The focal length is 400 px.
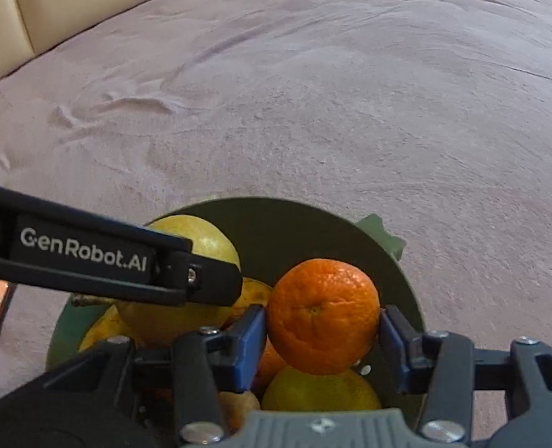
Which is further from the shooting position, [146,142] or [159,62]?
[159,62]

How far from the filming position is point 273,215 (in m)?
0.25

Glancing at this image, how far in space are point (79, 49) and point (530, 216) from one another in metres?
0.88

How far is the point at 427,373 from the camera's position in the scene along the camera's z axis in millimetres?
89

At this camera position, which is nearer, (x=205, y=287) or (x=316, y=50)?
(x=205, y=287)

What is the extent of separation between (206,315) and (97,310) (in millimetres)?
99

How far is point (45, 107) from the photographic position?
57.7 cm

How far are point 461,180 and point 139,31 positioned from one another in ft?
2.37

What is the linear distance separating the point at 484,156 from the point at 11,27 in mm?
963

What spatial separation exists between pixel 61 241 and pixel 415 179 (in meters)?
0.33

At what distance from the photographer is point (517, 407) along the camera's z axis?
6.5 centimetres

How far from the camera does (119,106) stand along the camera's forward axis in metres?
0.53

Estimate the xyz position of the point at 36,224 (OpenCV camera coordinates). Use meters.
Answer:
(-0.053, 0.000, 0.080)

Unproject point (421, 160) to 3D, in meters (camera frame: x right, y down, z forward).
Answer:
(0.138, -0.061, 0.374)

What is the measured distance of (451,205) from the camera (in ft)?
1.08

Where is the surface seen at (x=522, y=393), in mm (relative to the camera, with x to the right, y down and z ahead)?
(46, 33, 64)

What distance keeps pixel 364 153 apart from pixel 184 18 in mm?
602

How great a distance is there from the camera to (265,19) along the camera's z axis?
0.70 m

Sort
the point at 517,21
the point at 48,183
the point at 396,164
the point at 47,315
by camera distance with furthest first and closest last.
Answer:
the point at 517,21
the point at 48,183
the point at 396,164
the point at 47,315

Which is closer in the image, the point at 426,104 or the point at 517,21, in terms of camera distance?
the point at 426,104

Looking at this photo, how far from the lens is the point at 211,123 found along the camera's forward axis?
1.498ft

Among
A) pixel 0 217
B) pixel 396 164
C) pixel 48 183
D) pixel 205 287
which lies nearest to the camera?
pixel 0 217

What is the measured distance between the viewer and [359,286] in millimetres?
131
